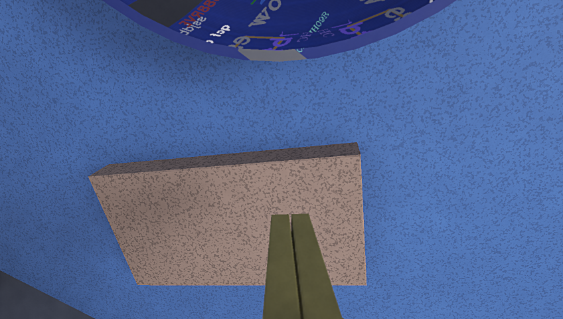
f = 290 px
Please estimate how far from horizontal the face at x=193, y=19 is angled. approximately 56 degrees
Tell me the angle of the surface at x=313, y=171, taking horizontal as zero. approximately 0 degrees
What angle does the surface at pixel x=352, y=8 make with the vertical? approximately 37 degrees
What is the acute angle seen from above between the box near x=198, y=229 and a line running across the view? approximately 9 degrees
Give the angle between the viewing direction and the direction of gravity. approximately 25 degrees
